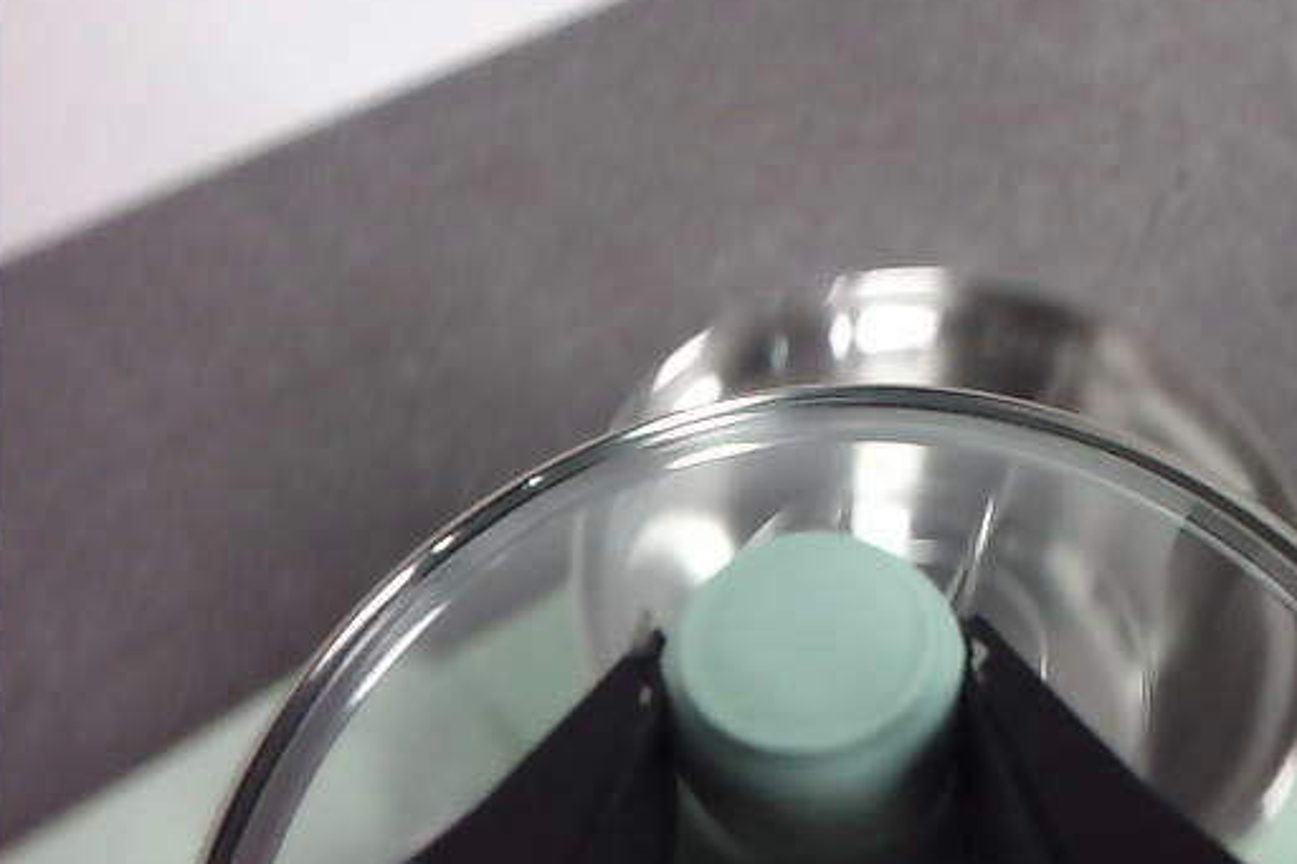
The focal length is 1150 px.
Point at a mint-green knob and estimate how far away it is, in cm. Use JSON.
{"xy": [814, 660], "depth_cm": 10.5}
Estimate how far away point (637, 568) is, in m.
0.177
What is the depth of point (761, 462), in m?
0.184
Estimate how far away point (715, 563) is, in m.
0.183
